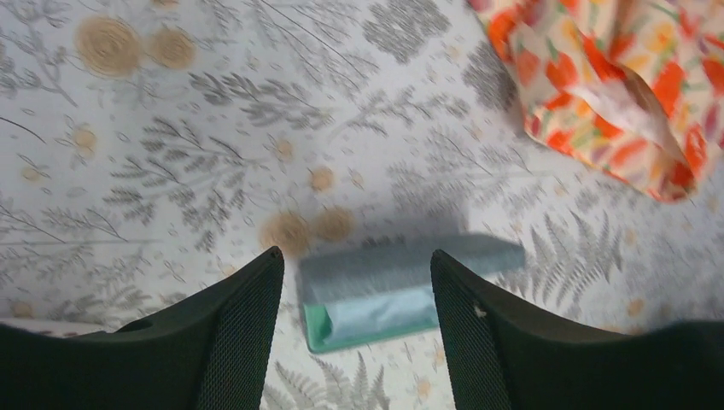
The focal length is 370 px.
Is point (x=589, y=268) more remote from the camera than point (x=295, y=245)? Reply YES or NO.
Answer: YES
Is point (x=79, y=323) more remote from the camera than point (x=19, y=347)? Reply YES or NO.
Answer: YES
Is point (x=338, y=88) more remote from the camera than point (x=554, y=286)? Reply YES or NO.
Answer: NO
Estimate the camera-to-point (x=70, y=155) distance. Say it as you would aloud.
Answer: twenty-six centimetres
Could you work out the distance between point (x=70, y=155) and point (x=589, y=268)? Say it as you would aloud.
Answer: forty-seven centimetres
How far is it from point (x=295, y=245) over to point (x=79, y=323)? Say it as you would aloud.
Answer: seventeen centimetres
